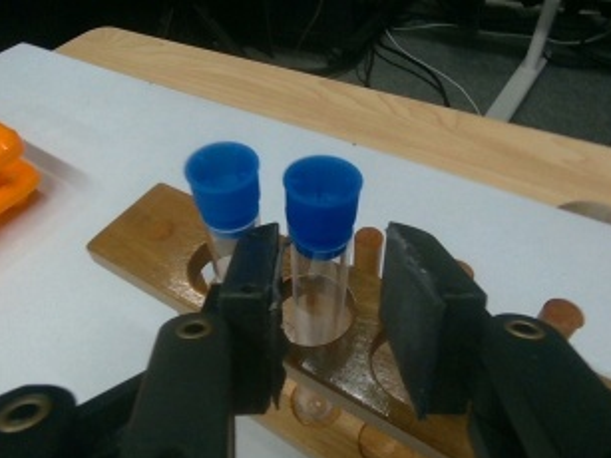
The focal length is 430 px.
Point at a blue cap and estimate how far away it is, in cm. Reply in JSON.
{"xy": [323, 180], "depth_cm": 9.1}
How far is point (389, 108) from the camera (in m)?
0.354
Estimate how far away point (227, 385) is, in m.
0.059
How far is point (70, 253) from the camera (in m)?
0.255
